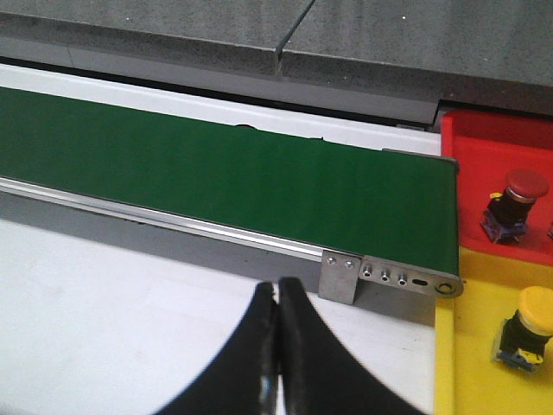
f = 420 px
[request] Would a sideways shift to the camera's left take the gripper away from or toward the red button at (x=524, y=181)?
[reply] away from
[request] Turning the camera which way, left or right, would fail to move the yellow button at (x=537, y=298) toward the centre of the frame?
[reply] left
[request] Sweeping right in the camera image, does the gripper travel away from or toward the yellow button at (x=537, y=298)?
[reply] toward
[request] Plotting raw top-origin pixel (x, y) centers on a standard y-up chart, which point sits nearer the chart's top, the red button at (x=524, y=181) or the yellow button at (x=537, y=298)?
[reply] the yellow button
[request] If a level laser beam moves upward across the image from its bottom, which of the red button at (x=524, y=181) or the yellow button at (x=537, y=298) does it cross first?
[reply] the yellow button
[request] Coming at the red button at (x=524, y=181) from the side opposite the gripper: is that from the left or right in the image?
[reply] right
